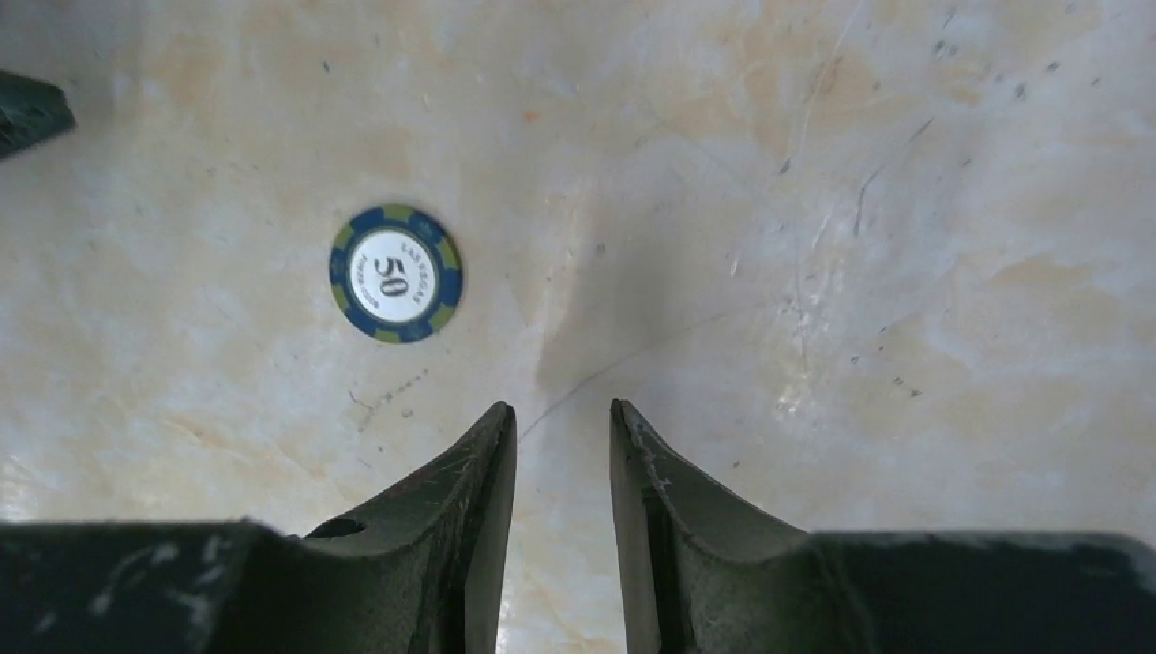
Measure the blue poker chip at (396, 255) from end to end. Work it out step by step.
Physical span ≈ 4.0 cm
Edges: (396, 205), (396, 342)
Span in the image = 342 − 205 = 137 px
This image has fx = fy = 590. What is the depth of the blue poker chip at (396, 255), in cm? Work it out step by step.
Distance from the camera = focal length × physical span ÷ span in the image = 590 × 4.0 ÷ 137 = 17.2 cm
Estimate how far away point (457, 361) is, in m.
0.17
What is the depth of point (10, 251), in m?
0.19
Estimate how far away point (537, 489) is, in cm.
18.0
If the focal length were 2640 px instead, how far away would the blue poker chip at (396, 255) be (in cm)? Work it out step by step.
Distance from the camera = focal length × physical span ÷ span in the image = 2640 × 4.0 ÷ 137 = 77.1 cm
